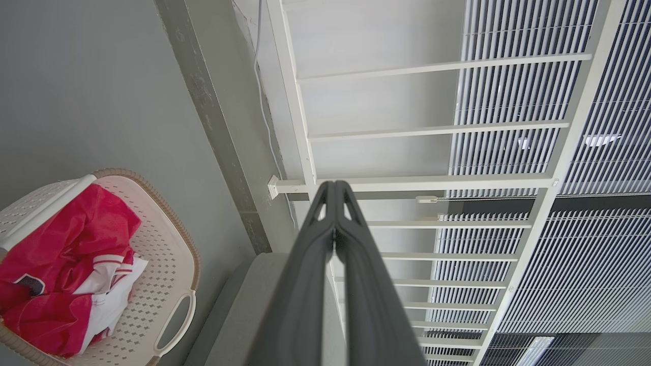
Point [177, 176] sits 597 mm from the camera.
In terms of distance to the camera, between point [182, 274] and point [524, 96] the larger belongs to point [524, 96].
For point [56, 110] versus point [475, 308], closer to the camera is point [56, 110].
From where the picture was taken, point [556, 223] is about 974 mm away.
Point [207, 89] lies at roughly 636 mm from the camera.
